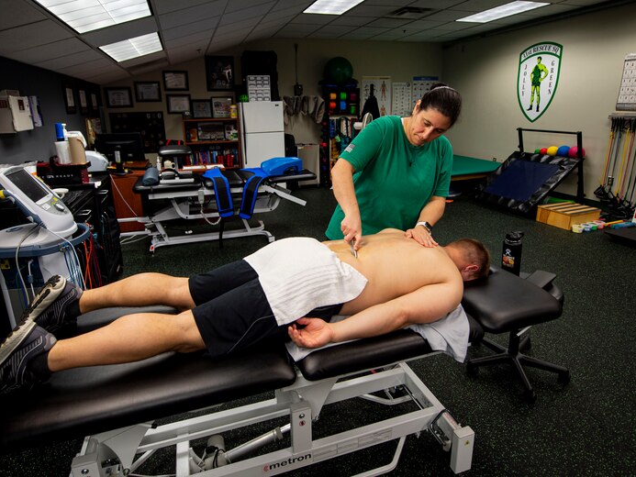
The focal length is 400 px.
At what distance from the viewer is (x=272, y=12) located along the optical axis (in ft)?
12.4

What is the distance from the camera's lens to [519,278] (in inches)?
66.6

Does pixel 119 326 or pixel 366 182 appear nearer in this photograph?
pixel 119 326

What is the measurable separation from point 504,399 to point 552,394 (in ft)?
0.75

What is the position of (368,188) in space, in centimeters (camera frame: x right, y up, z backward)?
(21, 21, -167)

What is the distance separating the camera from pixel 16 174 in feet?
5.34

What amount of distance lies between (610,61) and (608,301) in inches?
133

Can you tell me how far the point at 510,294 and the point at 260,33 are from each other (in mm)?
4849

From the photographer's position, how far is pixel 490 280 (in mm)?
1657

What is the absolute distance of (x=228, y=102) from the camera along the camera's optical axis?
19.7 feet

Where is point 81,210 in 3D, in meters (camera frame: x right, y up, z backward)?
(-1.39, 0.16, -2.34)

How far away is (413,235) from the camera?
1.53 meters

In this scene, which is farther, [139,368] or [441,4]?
[441,4]

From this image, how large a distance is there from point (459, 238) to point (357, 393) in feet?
9.22

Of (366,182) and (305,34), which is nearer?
(366,182)

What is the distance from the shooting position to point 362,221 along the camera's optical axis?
5.71ft

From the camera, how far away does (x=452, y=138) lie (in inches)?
282

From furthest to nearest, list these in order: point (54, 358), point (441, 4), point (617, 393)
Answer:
point (441, 4) > point (617, 393) > point (54, 358)

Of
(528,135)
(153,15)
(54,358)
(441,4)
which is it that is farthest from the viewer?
(528,135)

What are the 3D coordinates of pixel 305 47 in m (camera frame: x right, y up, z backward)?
(-0.20, 2.97, -6.25)

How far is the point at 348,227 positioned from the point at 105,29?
2.22m

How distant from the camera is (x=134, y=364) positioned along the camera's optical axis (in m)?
1.16

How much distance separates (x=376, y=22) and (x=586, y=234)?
11.5 feet
